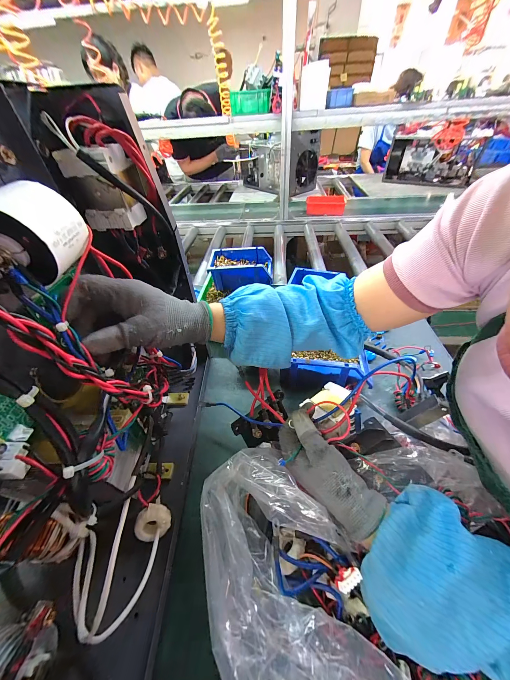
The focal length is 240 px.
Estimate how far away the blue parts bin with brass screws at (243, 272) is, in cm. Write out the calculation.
Opposite edges: (207, 269), (272, 269)
True size: about 17.3 cm
Size in pixels = 272 - 207 = 65 px
Depth = focal length * true size / size in pixels = 240 * 17.3 / 65 = 63.9 cm
